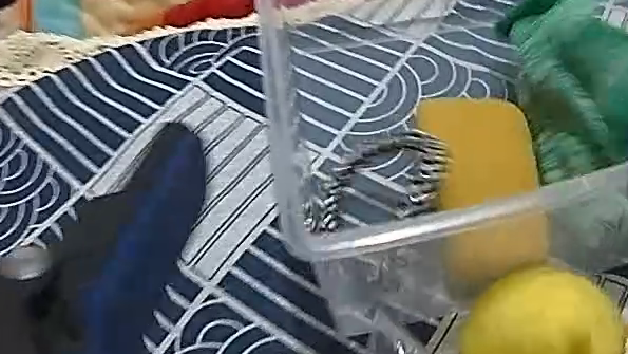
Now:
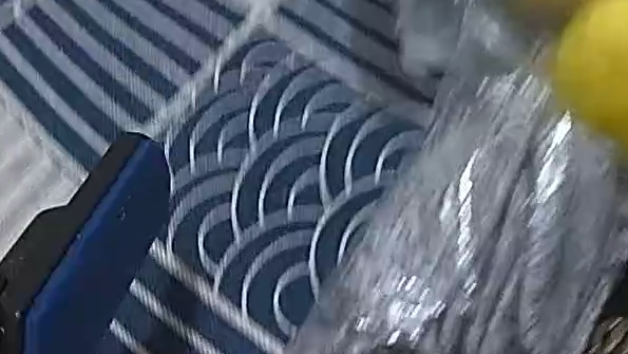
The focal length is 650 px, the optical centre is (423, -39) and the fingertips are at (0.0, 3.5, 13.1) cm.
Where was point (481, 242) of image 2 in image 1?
out of view
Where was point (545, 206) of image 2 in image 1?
out of view
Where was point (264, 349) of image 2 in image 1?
out of view
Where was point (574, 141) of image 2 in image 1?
out of view
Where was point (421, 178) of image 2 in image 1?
out of view
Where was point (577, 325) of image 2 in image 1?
out of view
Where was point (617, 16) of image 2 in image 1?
[514, 313]
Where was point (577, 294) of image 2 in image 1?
out of view
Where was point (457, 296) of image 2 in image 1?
out of view
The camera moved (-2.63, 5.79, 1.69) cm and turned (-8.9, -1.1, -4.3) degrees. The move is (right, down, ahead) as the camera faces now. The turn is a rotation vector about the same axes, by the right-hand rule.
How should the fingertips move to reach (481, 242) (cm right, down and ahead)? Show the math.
Match in image 1: out of view, so can't triangulate
Estimated depth ≈ 12.2 cm
Right of the camera ≈ 1.2 cm
Down from the camera ≈ 5.7 cm
From the fingertips = (right, down, depth) − fingertips = (1.2, 5.7, 12.2) − (0.0, 3.5, 13.1) = (1.2, 2.2, -0.9) cm
Would closing now pinch that exact spot? no
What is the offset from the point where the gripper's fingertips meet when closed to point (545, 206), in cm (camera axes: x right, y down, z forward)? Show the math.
Match in image 1: out of view, so can't triangulate
Estimated depth ≈ 13.0 cm
Right of the camera ≈ 2.6 cm
Down from the camera ≈ 5.2 cm
From the fingertips = (right, down, depth) − fingertips = (2.6, 5.2, 13.0) − (0.0, 3.5, 13.1) = (2.6, 1.7, -0.1) cm
Would closing now pinch that exact spot? maybe
